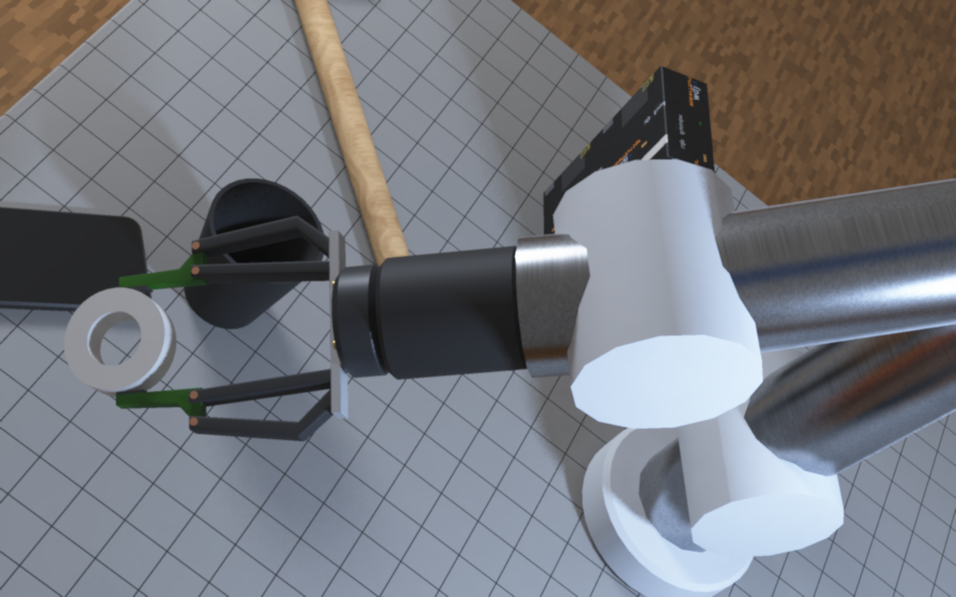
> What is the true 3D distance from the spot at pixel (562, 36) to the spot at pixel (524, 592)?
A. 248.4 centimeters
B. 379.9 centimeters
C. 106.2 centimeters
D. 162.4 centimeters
D
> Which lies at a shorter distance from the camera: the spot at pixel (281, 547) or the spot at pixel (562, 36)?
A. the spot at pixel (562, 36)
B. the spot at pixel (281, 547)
B
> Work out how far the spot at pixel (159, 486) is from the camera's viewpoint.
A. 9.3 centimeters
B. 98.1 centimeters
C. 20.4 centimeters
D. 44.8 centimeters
B
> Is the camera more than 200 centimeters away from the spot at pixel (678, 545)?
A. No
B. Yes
A
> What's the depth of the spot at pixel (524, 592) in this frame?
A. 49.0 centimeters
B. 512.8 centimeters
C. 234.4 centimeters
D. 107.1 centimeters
D
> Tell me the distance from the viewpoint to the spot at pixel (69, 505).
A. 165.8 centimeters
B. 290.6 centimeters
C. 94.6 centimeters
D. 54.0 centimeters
C
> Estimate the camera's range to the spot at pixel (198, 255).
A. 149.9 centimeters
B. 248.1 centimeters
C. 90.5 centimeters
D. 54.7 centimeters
C
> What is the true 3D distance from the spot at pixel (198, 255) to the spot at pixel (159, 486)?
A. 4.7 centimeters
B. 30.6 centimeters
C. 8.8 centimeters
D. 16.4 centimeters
D
